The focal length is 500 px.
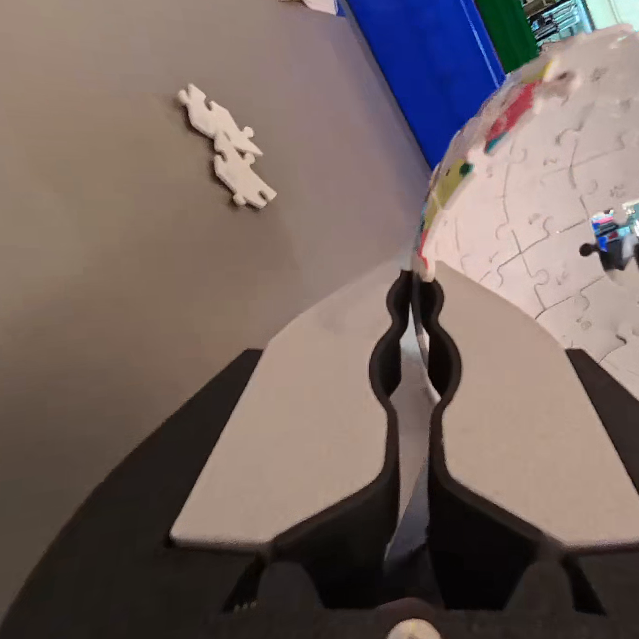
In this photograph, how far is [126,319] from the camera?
177 millimetres

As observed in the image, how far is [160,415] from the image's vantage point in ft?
0.571

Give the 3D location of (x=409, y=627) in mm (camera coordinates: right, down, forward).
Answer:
(10, 31, 51)

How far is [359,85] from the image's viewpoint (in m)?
0.440

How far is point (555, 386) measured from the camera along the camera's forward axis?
80 millimetres

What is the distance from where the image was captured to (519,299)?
17.9cm

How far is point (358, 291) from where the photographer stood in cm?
11.1

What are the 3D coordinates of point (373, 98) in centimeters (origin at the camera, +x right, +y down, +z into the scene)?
(5.7, -21.1, 46.5)

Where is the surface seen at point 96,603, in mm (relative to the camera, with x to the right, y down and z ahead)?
(-24, 32, 64)

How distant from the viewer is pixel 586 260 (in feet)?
0.577

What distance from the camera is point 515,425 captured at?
74mm

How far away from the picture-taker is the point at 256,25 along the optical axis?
321 millimetres
